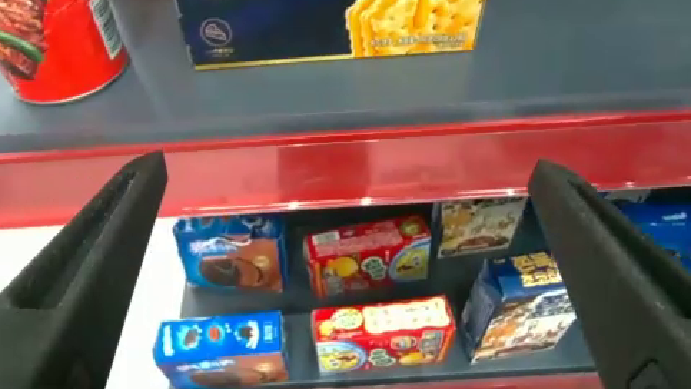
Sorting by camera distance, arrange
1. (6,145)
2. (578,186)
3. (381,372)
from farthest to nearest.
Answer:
(381,372) → (6,145) → (578,186)

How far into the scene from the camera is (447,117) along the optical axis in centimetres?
22.7

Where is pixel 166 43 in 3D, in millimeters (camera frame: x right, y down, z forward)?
(-103, -87, 261)

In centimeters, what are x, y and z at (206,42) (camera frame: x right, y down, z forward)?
(-7.1, -7.8, 23.4)

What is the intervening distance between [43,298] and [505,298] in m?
0.404

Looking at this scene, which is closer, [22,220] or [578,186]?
[578,186]

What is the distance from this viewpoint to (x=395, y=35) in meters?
0.244

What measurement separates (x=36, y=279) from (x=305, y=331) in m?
0.475

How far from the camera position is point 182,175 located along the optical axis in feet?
0.719

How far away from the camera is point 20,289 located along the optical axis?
0.076 m

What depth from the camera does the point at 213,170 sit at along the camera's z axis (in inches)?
8.65

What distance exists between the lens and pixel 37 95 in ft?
0.726

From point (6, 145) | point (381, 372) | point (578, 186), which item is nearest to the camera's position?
point (578, 186)

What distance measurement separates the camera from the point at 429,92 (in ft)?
0.765

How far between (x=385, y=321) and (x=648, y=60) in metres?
0.316

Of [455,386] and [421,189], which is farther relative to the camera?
[455,386]

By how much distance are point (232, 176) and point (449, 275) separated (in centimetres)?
42.3

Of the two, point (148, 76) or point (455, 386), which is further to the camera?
point (455, 386)

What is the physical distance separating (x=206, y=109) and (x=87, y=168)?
6.3cm

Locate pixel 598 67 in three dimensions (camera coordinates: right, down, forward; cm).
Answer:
(12.8, -6.4, 24.7)

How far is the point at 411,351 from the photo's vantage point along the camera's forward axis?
0.493 m

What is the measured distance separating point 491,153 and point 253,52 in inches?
5.13

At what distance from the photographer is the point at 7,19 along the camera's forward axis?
0.643 feet
